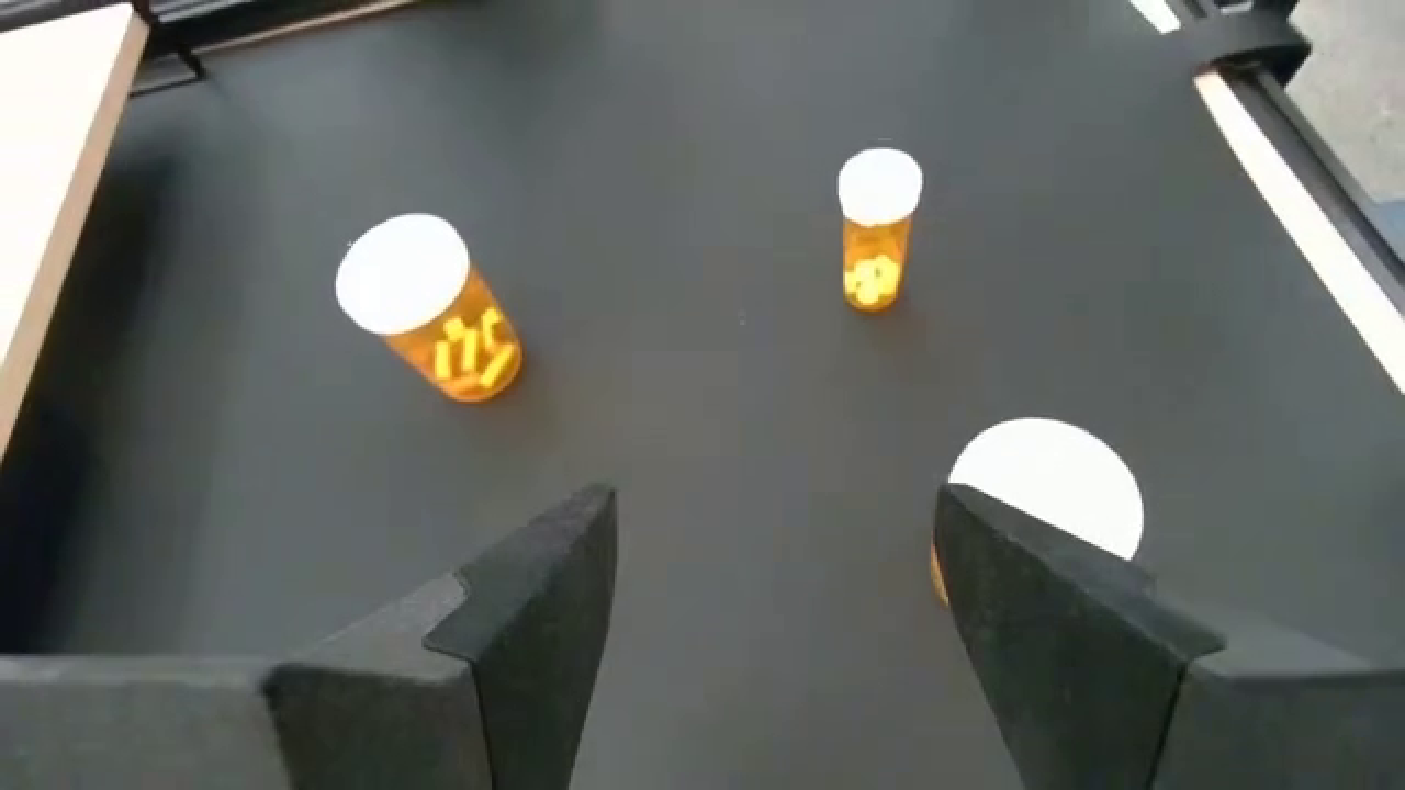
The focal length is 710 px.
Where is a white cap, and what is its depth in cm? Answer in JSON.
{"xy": [402, 275], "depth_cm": 24.2}
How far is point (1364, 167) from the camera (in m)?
1.22
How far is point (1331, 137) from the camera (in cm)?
125.2
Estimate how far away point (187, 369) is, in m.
0.32
